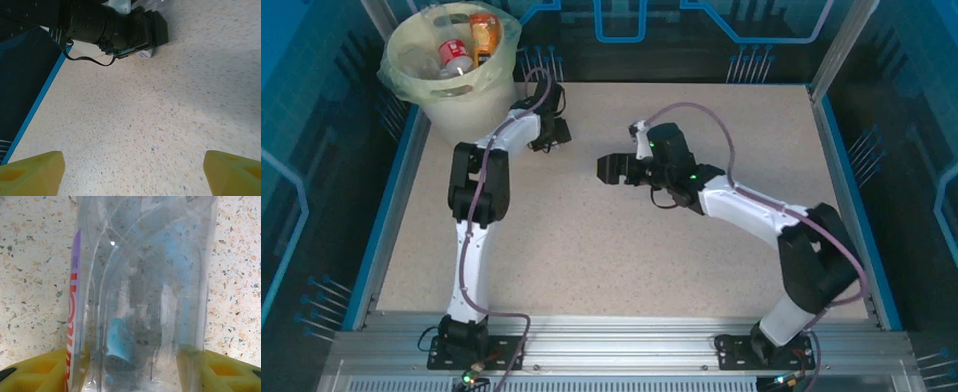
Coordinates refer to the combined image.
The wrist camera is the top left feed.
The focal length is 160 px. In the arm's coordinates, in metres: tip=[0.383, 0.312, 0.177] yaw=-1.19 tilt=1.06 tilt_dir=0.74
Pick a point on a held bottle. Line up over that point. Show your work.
Held bottle: pixel (143, 54)
Where the gripper would land: (198, 173)
Error right in the picture ≈ -0.057 m
Error up in the picture ≈ 0.223 m
Picture right, in the arm's axes = (cos(yaw), sin(yaw)) = (cos(-1.19), sin(-1.19)) = (0.372, -0.928)
Picture up, in the arm's axes = (-sin(yaw), cos(yaw)) = (0.928, 0.372)
Move = error right × picture right + error up × picture up = -0.057 × (0.372, -0.928) + 0.223 × (0.928, 0.372) = (0.186, 0.136) m
Goal = tip + move = (0.383, 0.312) + (0.186, 0.136) = (0.569, 0.448) m
Length of the move = √(0.186² + 0.136²) = 0.230 m
Lined up to begin with (within 0.02 m)? 0.230 ≥ 0.02, so no
